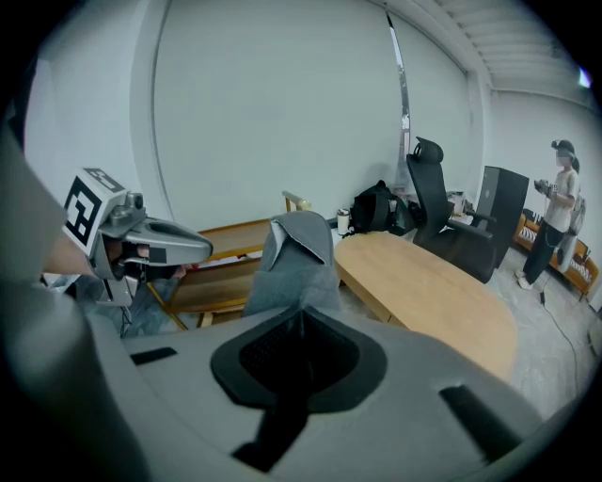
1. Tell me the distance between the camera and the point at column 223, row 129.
59.6 cm
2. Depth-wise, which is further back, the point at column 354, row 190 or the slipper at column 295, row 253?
the point at column 354, row 190
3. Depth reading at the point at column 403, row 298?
45.0 cm
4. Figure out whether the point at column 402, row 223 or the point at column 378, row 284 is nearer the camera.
the point at column 378, row 284
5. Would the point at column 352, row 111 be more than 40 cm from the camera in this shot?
yes
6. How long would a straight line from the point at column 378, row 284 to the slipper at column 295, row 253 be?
53.3 cm
